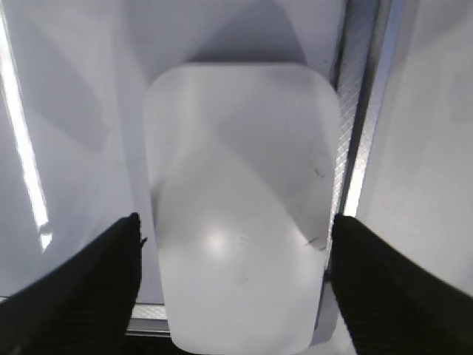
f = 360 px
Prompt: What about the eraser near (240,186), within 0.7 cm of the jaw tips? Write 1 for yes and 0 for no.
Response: 0

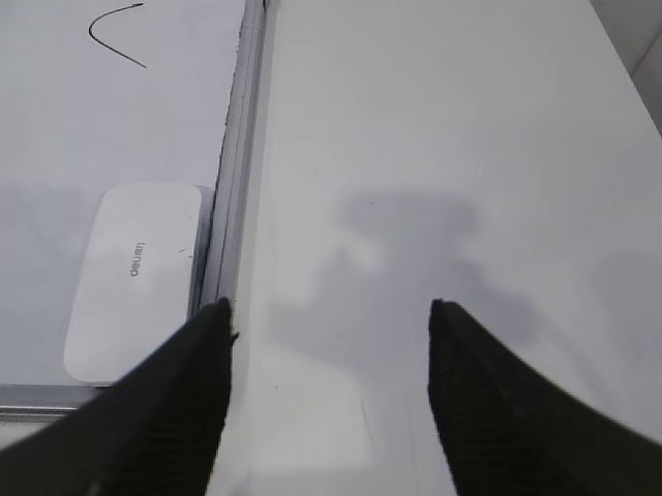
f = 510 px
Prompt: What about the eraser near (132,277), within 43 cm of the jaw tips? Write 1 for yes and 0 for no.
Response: 1

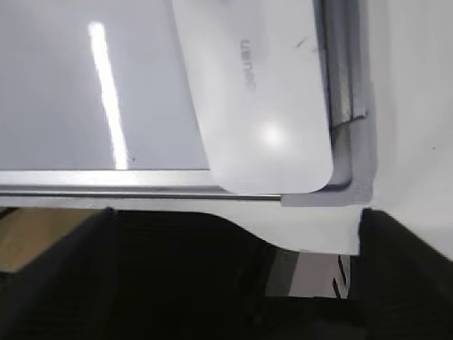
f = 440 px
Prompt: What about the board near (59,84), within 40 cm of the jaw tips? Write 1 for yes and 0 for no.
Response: 1

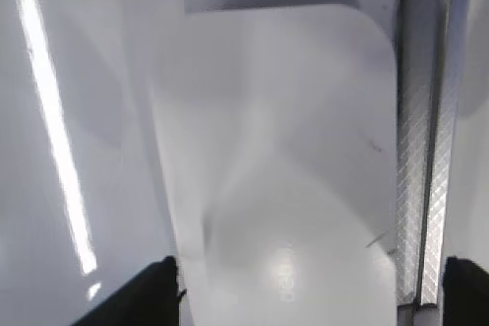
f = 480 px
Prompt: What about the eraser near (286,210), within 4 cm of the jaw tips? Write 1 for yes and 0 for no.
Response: 1

